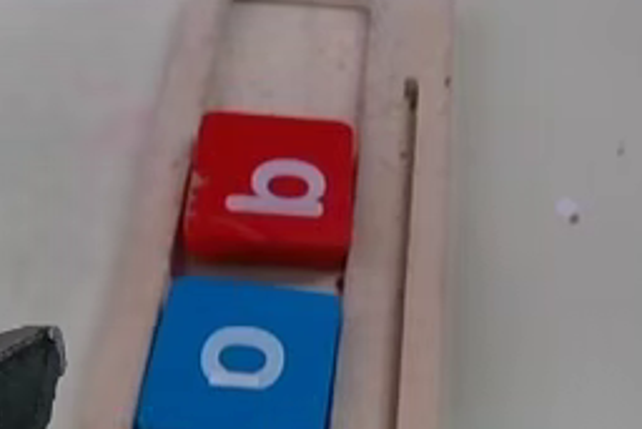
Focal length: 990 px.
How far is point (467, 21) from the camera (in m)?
0.221
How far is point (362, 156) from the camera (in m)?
0.198
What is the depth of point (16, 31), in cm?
21.2
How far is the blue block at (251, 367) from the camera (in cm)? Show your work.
Physical size ≈ 3.1 cm
Edges: (151, 355), (333, 378)
Apparent size = √((333 − 151)² + (378 − 355)²) = 183 px
Distance = focal length × physical size / apparent size = 990 × 3.1 / 183 = 16.8 cm
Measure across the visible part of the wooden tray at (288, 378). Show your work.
Physical size ≈ 6.0 cm
Edges: (89, 358), (438, 394)
Apparent size = √((438 − 89)² + (394 − 358)²) = 351 px
